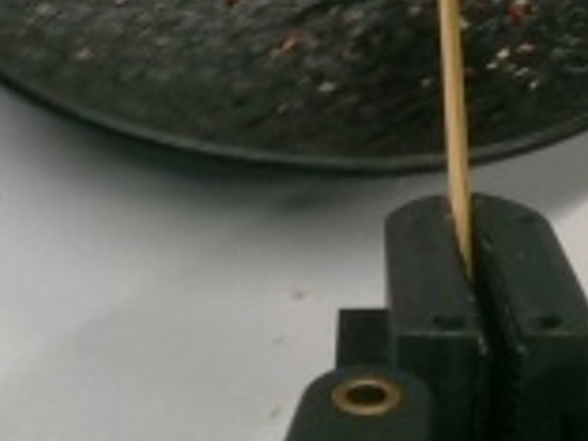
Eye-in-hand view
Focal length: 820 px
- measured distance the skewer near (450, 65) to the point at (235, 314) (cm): 6.1
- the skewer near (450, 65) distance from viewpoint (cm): 12.0
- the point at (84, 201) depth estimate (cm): 16.3
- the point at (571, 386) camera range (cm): 7.4
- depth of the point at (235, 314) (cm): 15.1
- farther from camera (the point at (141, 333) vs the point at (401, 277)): point at (141, 333)
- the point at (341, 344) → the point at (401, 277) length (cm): 1.0
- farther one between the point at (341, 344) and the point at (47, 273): point at (47, 273)
